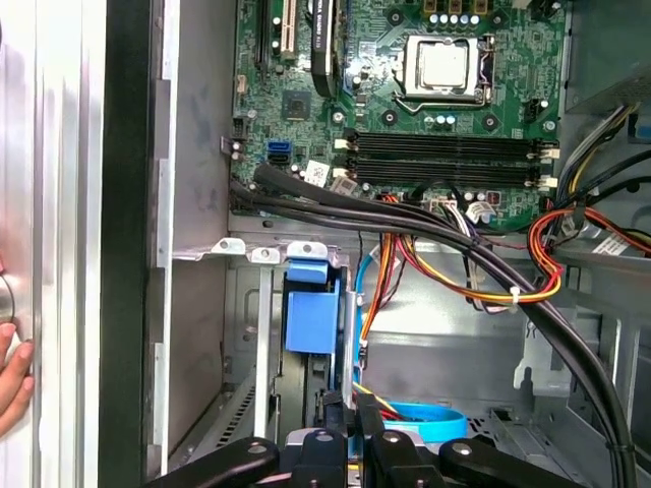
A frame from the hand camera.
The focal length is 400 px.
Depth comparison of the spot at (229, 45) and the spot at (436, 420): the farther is the spot at (229, 45).
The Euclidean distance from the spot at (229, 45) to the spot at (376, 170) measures 14.7 cm.
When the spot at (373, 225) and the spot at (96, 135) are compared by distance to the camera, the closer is the spot at (373, 225).
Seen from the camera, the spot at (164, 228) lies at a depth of 16.6 cm.
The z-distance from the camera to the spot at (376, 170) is 30.2 cm.
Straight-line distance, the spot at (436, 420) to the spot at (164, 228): 16.5 cm.
